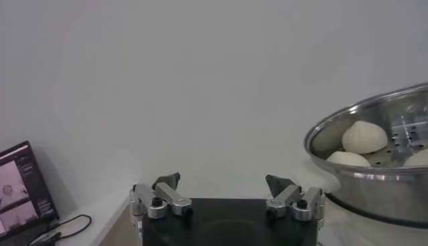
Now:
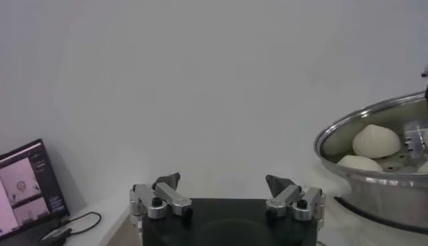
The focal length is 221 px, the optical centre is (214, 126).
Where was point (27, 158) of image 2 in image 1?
[13, 161]
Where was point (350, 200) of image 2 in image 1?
[339, 196]
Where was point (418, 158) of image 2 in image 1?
[405, 153]
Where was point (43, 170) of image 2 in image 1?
[31, 173]
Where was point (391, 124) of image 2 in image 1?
[378, 120]
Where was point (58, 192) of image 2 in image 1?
[47, 196]
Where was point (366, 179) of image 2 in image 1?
[354, 174]
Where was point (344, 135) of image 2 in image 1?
[333, 131]
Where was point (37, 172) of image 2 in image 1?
[24, 175]
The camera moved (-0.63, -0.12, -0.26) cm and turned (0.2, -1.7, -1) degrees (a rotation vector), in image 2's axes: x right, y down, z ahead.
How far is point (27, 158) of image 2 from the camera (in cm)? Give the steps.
Same point in image 1: (13, 161)
Lens distortion: small
With the camera's turn undone = (13, 161) rotated by (-0.2, 1.7, 1) degrees = (24, 158)
Shift in x = 24 − 27 = -3 px, too small to triangulate
Estimated depth ≈ 71.7 cm
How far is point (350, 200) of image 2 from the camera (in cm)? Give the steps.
Same point in image 1: (339, 196)
Lens distortion: small
With the camera's turn undone = (339, 196) rotated by (-0.2, 1.7, 1) degrees = (347, 200)
Shift in x = 347 − 350 = -3 px, too small to triangulate
Estimated depth ≈ 30.7 cm
